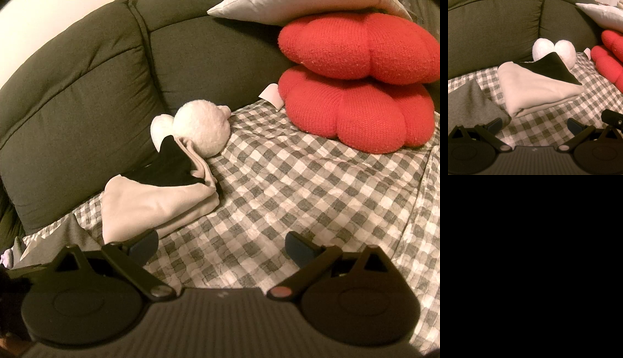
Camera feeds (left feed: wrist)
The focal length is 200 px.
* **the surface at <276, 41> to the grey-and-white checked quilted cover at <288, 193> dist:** 40.7 cm.
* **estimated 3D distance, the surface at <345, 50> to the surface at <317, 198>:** 22.6 cm.
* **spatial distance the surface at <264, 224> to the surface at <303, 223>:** 5.1 cm.
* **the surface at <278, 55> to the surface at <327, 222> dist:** 42.9 cm.
